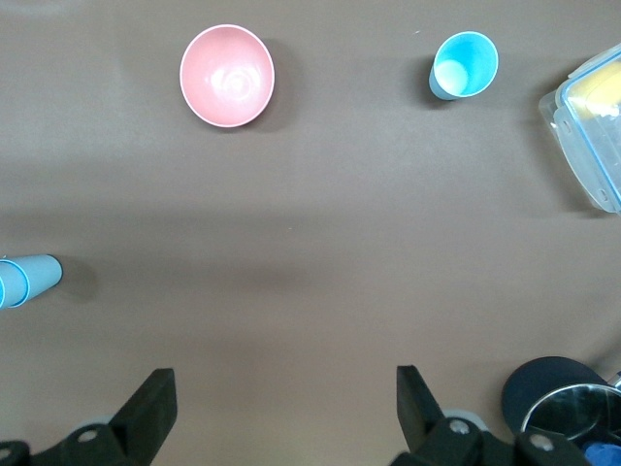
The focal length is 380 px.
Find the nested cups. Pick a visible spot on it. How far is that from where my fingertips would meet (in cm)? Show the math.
Where the fingertips would meet: pixel (288, 371), depth: about 16.4 cm
Nested cups: pixel (24, 280), depth: about 54.7 cm
Forward = object depth - fingertip depth = 54.7 - 16.4 = 38.3 cm
Right of the fingertips: about -41.3 cm
Down from the fingertips: about 0.7 cm
Straight-line distance = sqrt(forward^2 + right^2 + down^2) = sqrt(38.3^2 + (-41.3)^2 + 0.7^2) = 56.3 cm
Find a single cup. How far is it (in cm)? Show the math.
Position in the image: (464, 65)
Edge pixels: (463, 32), (463, 97)
Size in the image = 97 - 32 = 65 px
Actual size: about 8.3 cm
Distance = focal length * actual size / size in the image = 380 * 8.3 / 65 = 48.5 cm
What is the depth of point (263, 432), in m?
0.660
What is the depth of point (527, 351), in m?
0.587
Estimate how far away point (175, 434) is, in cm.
68.1
